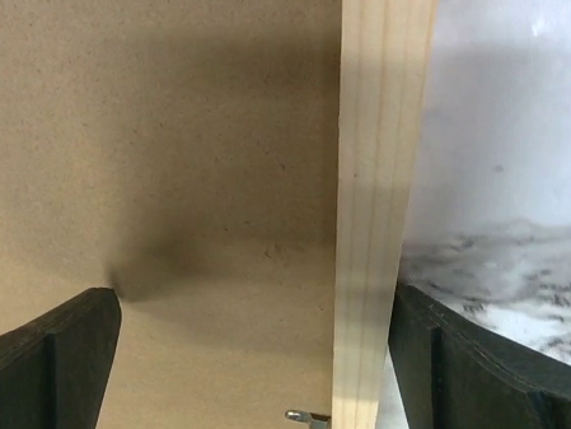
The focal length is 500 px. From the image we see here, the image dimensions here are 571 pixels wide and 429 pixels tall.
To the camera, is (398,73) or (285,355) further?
(285,355)

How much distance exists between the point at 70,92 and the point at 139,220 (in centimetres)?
3.9

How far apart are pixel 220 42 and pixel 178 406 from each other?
148mm

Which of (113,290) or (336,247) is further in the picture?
(113,290)

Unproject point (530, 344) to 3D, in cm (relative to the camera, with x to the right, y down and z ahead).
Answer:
(7.7, 4.1, 15.6)

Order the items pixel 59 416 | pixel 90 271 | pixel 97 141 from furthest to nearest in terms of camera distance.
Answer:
pixel 90 271 > pixel 97 141 > pixel 59 416

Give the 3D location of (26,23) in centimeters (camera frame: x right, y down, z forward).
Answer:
(-5.7, -4.2, 10.9)

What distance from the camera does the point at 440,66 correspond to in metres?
0.106

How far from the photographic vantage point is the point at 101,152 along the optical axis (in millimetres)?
127

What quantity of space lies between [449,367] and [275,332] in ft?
0.238

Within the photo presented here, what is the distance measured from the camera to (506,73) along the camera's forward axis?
0.105m

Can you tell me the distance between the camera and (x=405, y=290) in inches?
5.34

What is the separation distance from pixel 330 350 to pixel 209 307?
42 millimetres

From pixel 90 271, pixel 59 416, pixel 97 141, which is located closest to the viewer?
pixel 59 416

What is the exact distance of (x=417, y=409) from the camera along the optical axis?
0.120m

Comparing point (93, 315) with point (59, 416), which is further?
point (93, 315)

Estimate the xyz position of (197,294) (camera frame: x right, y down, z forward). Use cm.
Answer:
(-2.8, 2.5, 15.5)

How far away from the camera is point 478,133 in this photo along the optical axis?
0.374ft

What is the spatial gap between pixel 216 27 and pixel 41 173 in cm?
6.5

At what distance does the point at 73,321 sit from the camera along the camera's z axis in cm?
11.4

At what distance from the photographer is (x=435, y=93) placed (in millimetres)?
110

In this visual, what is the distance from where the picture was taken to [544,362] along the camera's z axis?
87 mm

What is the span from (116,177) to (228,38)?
4.9 centimetres
